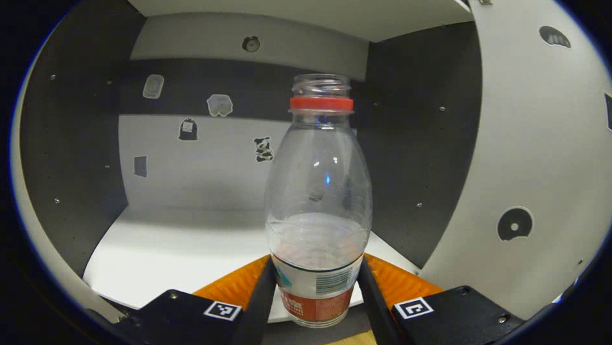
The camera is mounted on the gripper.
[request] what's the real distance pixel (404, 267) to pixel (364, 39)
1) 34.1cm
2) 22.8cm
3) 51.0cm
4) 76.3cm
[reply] 3) 51.0cm
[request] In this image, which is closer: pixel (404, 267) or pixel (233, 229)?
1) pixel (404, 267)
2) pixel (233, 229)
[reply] 1) pixel (404, 267)
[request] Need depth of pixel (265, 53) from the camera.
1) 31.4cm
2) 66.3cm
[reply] 1) 31.4cm
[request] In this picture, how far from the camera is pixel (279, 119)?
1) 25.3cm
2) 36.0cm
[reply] 2) 36.0cm
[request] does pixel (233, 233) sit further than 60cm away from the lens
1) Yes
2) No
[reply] 2) No
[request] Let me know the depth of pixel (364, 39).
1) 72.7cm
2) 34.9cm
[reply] 2) 34.9cm
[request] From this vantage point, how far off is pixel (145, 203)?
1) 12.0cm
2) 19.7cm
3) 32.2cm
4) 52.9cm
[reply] 3) 32.2cm
